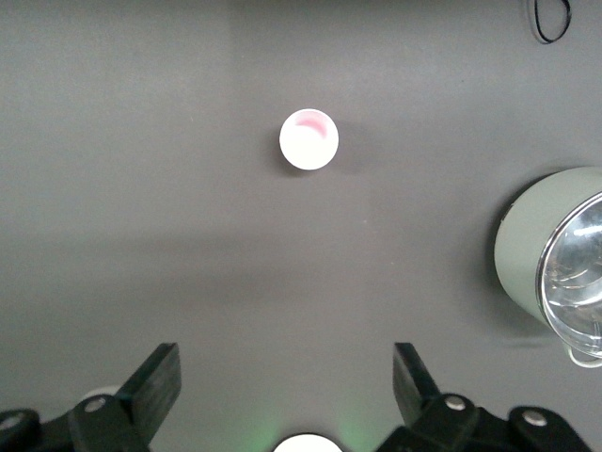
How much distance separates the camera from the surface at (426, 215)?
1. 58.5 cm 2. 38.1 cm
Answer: 1.
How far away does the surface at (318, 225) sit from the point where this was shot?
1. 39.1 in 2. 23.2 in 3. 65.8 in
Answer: 2.
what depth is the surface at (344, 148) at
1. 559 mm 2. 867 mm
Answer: 1.
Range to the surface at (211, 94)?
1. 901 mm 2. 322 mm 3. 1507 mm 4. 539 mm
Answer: 4.
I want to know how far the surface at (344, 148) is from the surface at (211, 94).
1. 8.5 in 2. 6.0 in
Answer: 1.
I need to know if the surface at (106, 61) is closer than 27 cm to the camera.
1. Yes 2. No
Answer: 2.
